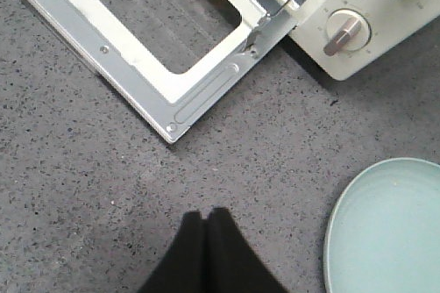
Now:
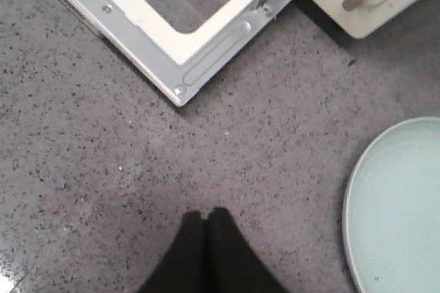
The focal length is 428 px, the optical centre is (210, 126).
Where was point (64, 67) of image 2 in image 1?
[61, 104]
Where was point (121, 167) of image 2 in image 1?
[113, 202]
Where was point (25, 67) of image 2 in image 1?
[25, 103]
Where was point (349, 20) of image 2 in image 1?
[330, 64]
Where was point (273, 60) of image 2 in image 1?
[259, 100]
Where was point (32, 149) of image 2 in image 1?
[28, 183]
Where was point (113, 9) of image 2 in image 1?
[110, 49]
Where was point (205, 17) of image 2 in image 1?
[196, 58]
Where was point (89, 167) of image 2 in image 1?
[83, 201]
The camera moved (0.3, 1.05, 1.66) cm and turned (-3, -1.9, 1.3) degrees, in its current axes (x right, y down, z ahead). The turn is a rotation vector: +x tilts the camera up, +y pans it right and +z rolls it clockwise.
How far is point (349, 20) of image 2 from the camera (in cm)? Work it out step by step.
Match in image 1: (330, 64)
Lens distortion: small
Corrected for the turn = (330, 64) rotated by (3, 1.9, -1.3) degrees = (345, 37)
Disparity in y = 37 - 20 = 17 px
Pixels from centre = 37 - 126 = -89 px
Depth = (focal length · move down - pixels from centre · move ahead) / disparity = (428 · 1.05 - (-89) · 1.66) / 17 = (449.4 - (-147.74)) / 17 = 597.14 / 17 = 35.1 cm
